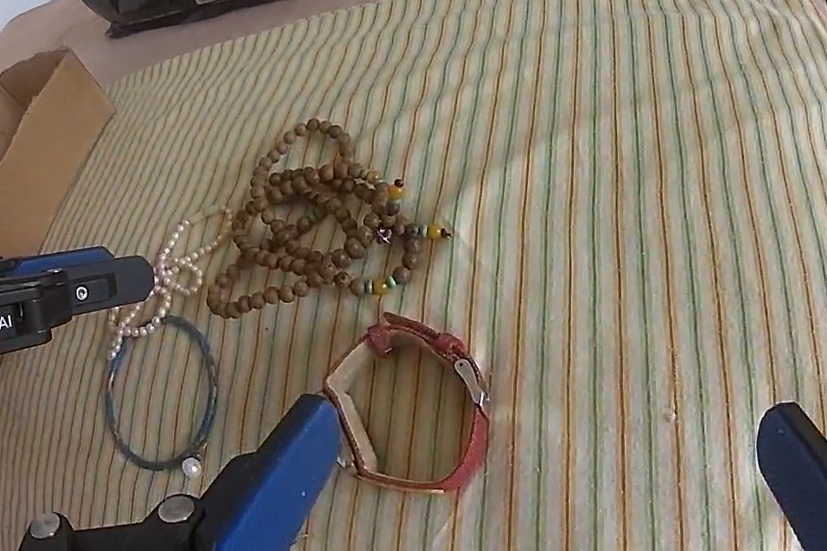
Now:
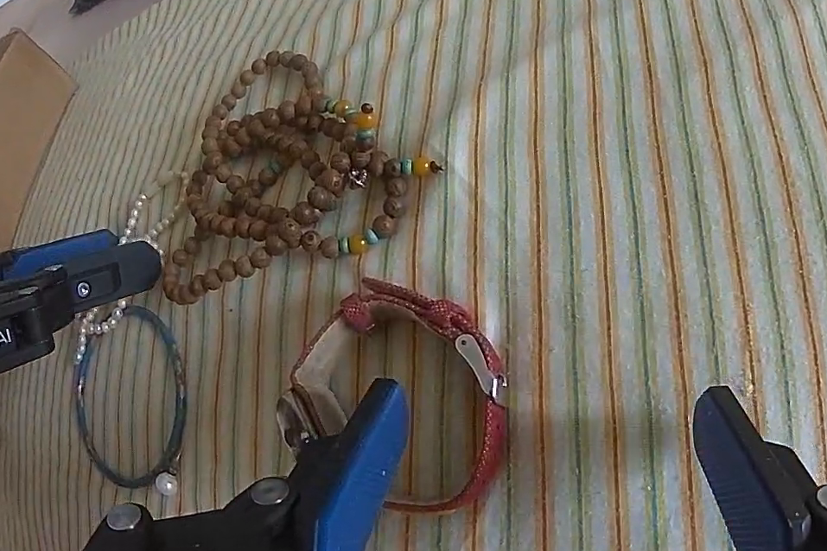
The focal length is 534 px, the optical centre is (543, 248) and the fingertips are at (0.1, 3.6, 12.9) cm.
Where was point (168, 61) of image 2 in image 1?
[210, 107]
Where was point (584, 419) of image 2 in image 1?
[546, 431]
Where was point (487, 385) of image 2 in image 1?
[476, 398]
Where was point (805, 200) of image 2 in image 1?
[728, 278]
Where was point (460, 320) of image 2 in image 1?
[459, 349]
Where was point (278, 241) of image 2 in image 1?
[318, 277]
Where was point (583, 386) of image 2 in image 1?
[547, 406]
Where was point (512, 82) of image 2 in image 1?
[508, 171]
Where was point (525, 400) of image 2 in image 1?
[501, 413]
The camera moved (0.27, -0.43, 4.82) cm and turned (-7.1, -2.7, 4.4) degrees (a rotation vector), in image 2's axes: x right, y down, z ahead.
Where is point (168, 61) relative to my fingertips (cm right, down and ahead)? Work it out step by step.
Match in image 1: (210, 107)
Lens distortion: too large to triangulate
Depth ≈ 21.4 cm
Right of the camera ≈ -19.6 cm
Down from the camera ≈ -9.8 cm
Offset = (right, down, depth) - fingertips = (-19.6, -9.8, 21.4) - (0.1, 3.6, 12.9) = (-19.7, -13.4, 8.5) cm
Between the fingers? no
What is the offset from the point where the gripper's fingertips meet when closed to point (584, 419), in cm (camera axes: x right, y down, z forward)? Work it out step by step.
Match in image 1: (546, 431)
Lens distortion: small
With the camera's turn undone = (546, 431) rotated by (7.1, 2.7, -4.4) degrees = (582, 358)
Shift in y = 358 - 419 = -61 px
Pixels from centre = 358 - 248 = 110 px
Depth = (focal length × move down - pixels from centre × move ahead) / shift = (534 × (-0.43) - 110 × 4.82) / (-61) = (-229.62 - 530.2) / (-61) = -759.82 / (-61) = 12.5 cm
Right of the camera ≈ 1.0 cm
Down from the camera ≈ 4.2 cm
Offset = (right, down, depth) - fingertips = (1.0, 4.2, 12.5) - (0.1, 3.6, 12.9) = (0.9, 0.6, -0.4) cm
Between the fingers? yes
